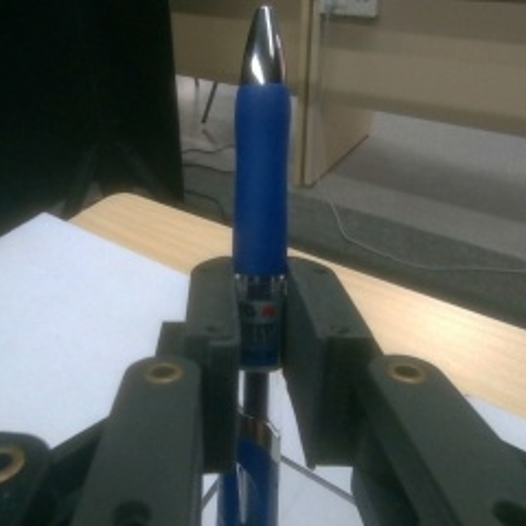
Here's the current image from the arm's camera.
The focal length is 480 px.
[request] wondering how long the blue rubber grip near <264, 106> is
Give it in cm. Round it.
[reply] It comes to about 3 centimeters.
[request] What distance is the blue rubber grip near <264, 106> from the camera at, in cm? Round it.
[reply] Its depth is about 8 centimeters.
